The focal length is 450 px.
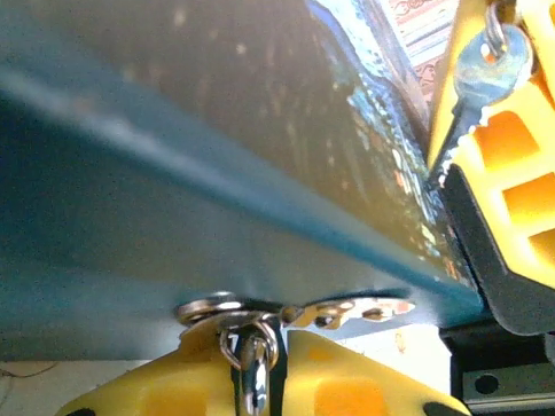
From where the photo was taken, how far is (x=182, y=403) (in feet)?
0.23

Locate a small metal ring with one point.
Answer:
[253, 356]

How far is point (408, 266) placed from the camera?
64 mm

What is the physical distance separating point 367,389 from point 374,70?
0.06m

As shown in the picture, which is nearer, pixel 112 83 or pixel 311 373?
pixel 112 83

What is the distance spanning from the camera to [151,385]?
7.1cm

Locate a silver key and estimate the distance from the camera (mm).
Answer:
(483, 80), 81 mm

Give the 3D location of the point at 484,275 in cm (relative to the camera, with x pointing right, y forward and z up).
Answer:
(4.2, 9.3, -1.4)

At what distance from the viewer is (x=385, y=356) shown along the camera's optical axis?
258 millimetres

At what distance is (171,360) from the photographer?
0.257ft

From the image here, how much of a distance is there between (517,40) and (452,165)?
2.5 cm

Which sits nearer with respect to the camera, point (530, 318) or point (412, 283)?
point (412, 283)

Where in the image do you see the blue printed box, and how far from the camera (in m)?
(166,146), 0.034 m

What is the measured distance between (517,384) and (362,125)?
0.284ft

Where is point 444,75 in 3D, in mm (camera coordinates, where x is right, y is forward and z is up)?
(32, 88, 26)

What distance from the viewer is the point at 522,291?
0.09 meters

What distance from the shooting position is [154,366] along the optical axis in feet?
0.25

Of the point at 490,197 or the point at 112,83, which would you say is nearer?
the point at 112,83

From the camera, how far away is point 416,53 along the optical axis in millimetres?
694

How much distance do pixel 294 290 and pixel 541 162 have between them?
52 millimetres
